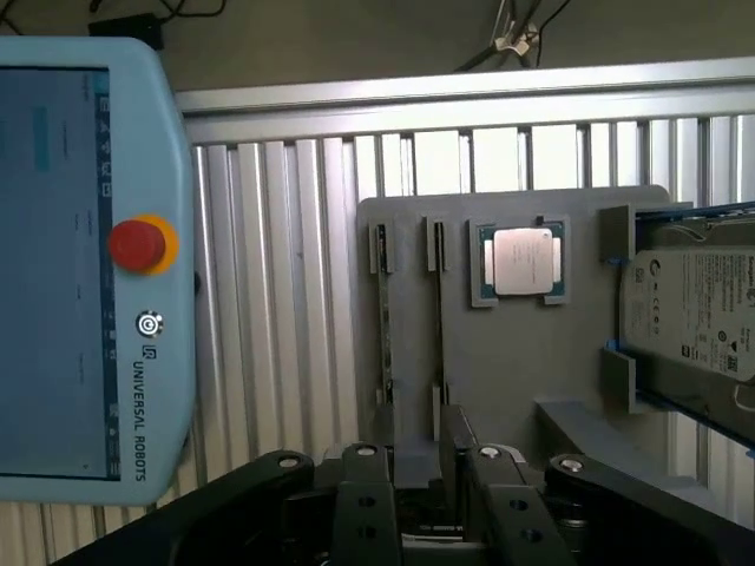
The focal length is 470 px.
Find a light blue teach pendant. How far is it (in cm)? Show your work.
Location: (83, 271)
Opposite edges: (97, 38), (97, 504)
Size in pixels = 504 - 38 = 466 px
Physical size ≈ 29.5 cm
Depth = focal length * physical size / size in pixels = 470 * 29.5 / 466 = 29.8 cm
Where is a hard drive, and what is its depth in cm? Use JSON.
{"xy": [696, 320], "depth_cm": 23.3}
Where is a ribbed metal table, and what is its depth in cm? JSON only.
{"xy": [296, 296], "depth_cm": 33.2}
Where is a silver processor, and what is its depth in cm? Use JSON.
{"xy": [519, 261], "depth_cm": 29.8}
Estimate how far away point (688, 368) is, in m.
0.241
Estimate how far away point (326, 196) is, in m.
0.324
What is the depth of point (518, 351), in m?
0.317
